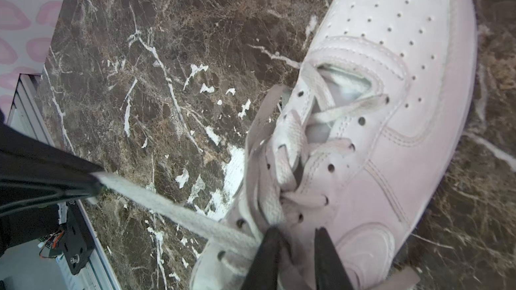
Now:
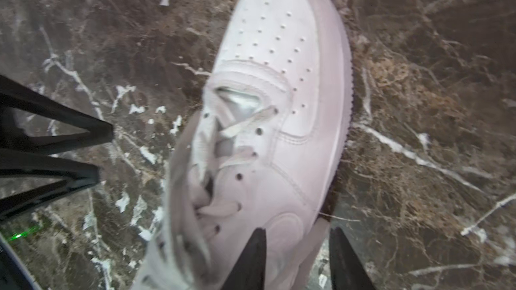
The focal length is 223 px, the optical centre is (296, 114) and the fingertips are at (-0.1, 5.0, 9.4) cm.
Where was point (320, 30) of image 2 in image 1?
[453, 9]
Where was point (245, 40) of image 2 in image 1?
[357, 15]
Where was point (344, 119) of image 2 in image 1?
[462, 124]
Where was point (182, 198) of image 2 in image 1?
[261, 178]
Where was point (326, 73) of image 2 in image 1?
[454, 63]
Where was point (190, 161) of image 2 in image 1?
[277, 141]
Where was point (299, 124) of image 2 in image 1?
[410, 122]
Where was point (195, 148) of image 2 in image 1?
[286, 127]
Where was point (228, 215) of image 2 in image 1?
[313, 207]
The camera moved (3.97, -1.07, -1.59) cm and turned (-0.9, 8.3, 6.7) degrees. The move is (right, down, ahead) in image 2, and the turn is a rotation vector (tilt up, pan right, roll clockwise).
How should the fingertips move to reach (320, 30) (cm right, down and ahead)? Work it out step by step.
Same point in image 1: (453, 9)
Lens distortion: small
With the camera's turn undone = (453, 9) rotated by (0.9, -8.3, -6.7) degrees = (398, -1)
Disparity in x = 398 - 320 = 78 px
Pixels from centre = 398 - 296 = 102 px
Depth = (focal length * move right - pixels from centre * move ahead) / disparity = (223 * 3.97 - 102 * (-1.59)) / 78 = (885.31 - (-162.18)) / 78 = 1047.49 / 78 = 13.4 cm
Right of the camera ≈ 1.4 cm
Down from the camera ≈ -4.8 cm
Offset = (right, down, depth) - fingertips = (1.4, -4.8, 13.4) - (-0.1, 5.0, 9.4) = (1.5, -9.8, 4.0) cm
If I closed now, would that point be between the fingertips? no
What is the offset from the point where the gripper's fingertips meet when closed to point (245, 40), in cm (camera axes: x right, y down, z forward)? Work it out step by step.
Same point in image 1: (357, 15)
Lens distortion: small
With the camera's turn undone = (357, 15) rotated by (0.9, -8.3, -6.7) degrees = (312, 9)
Disparity in x = 312 - 245 = 67 px
Pixels from centre = 312 - 296 = 16 px
Depth = (focal length * move right - pixels from centre * move ahead) / disparity = (223 * 3.97 - 16 * (-1.59)) / 67 = (885.31 - (-25.44)) / 67 = 910.75 / 67 = 13.6 cm
Right of the camera ≈ -3.2 cm
Down from the camera ≈ -4.2 cm
Offset = (right, down, depth) - fingertips = (-3.2, -4.2, 13.6) - (-0.1, 5.0, 9.4) = (-3.1, -9.2, 4.2) cm
If I closed now, would that point be between the fingertips? no
